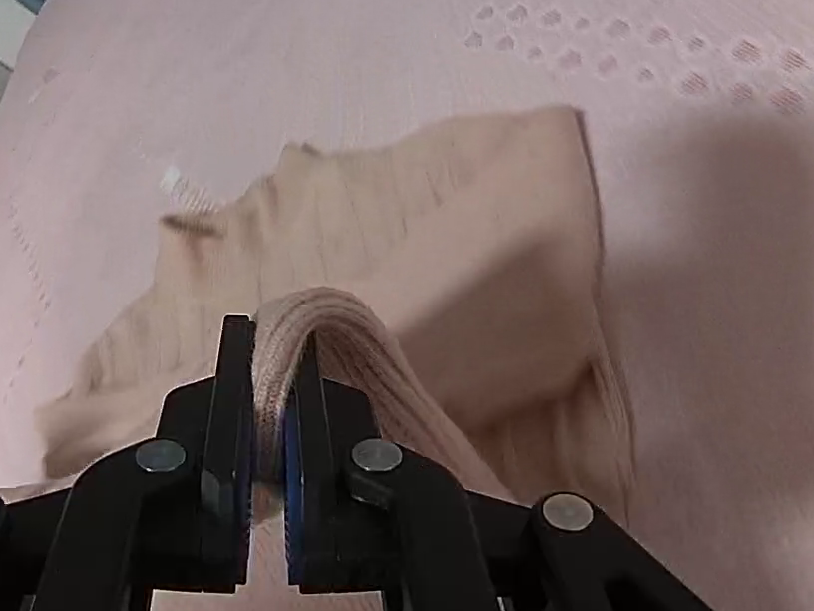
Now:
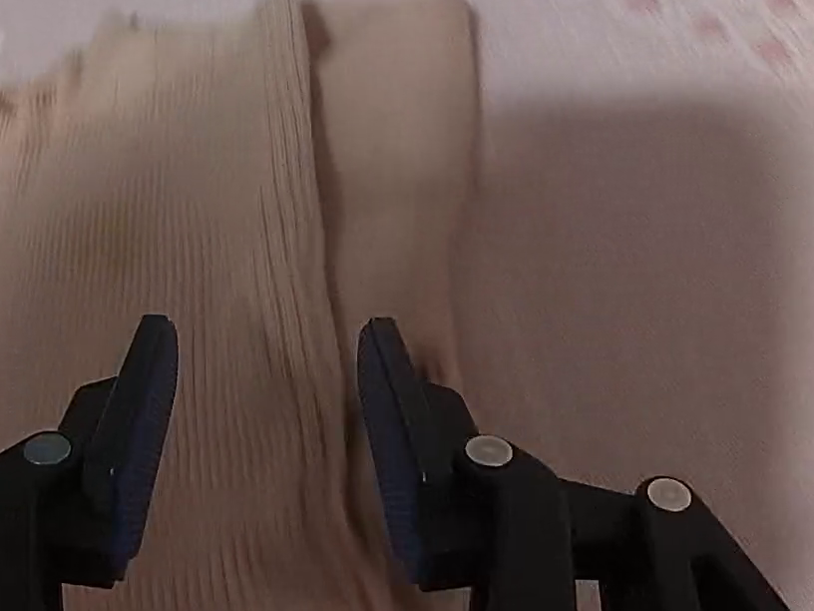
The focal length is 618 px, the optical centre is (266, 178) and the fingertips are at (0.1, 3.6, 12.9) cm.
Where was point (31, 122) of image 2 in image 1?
[241, 242]
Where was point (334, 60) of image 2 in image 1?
[485, 165]
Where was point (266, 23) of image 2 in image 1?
[431, 140]
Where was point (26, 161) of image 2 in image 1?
[244, 276]
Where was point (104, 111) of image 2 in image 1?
[307, 227]
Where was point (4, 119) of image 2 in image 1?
[215, 242]
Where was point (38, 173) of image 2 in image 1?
[264, 282]
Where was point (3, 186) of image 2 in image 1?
[233, 296]
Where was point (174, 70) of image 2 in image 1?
[362, 187]
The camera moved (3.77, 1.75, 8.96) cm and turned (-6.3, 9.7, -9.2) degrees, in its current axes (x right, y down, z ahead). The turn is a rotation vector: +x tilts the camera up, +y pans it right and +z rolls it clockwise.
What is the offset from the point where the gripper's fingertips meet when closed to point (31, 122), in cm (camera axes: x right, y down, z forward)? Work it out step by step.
In image 1: (241, 242)
Lens distortion: too large to triangulate
Estimated depth ≈ 31.7 cm
Right of the camera ≈ -12.8 cm
Down from the camera ≈ -3.1 cm
Offset = (right, down, depth) − fingertips = (-12.8, -3.1, 31.7) − (0.1, 3.6, 12.9) = (-12.9, -6.7, 18.8) cm
Between the fingers? no
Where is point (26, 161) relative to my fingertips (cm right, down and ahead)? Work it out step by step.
In image 1: (244, 276)
Lens distortion: too large to triangulate
Estimated depth ≈ 29.8 cm
Right of the camera ≈ -12.3 cm
Down from the camera ≈ -0.9 cm
Offset = (right, down, depth) − fingertips = (-12.3, -0.9, 29.8) − (0.1, 3.6, 12.9) = (-12.4, -4.5, 16.9) cm
Between the fingers? no
